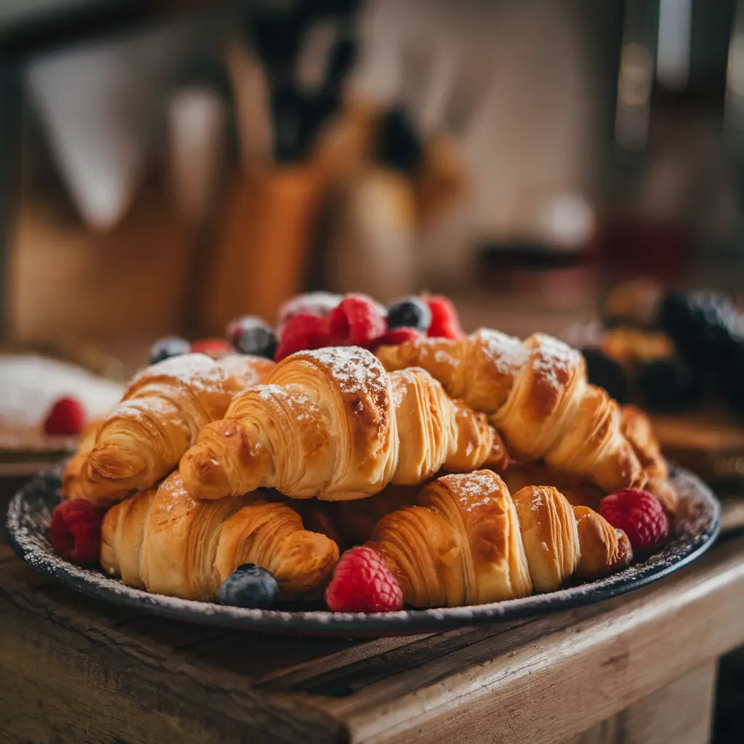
viewer distance to the blueberry located at (249, 588): 49.2 centimeters
the flaky croissant located at (338, 431) end-to-end length: 11.3 centimeters
the dark ceramic plate maximum length: 25.1 centimeters
estimated width of the blueberry located at (249, 588): 2.1 centimeters
line length the dark ceramic plate located at (320, 621) to the blueberry located at (249, 588): 3.8 centimeters
the dark ceramic plate camera depth: 46.6 centimeters
